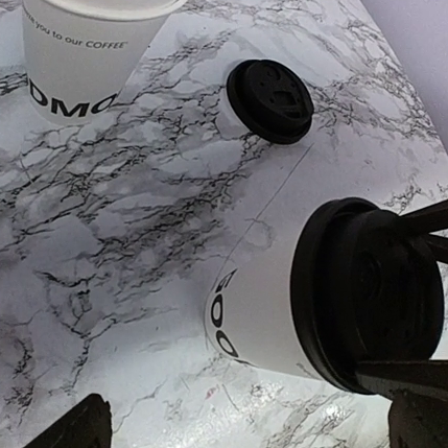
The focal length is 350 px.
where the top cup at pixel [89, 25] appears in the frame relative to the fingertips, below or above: Above.
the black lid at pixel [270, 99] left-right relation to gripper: Right.
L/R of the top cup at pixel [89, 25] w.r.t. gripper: Left.
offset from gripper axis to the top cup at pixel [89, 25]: Left by 0.066 m, up by 0.115 m.
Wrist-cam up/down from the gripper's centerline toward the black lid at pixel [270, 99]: Up.
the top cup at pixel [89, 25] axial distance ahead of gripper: 0.083 m.
